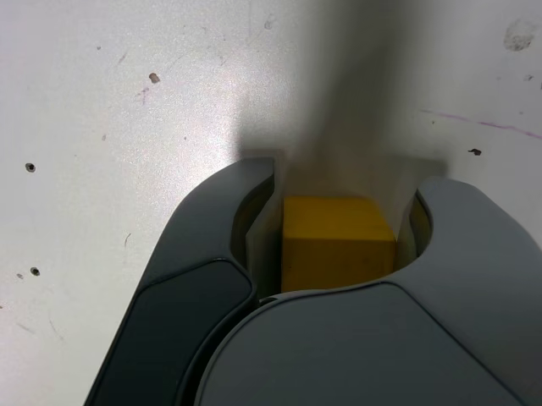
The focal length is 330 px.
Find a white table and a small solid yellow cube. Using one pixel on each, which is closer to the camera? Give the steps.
White table: at (127, 126), depth ≈ 14.3 cm
Small solid yellow cube: at (337, 241), depth ≈ 11.4 cm
Compare the depths: 11.4 < 14.3
Answer: small solid yellow cube
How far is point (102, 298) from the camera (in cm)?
17.8
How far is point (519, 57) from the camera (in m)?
0.12
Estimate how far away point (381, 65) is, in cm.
12.9
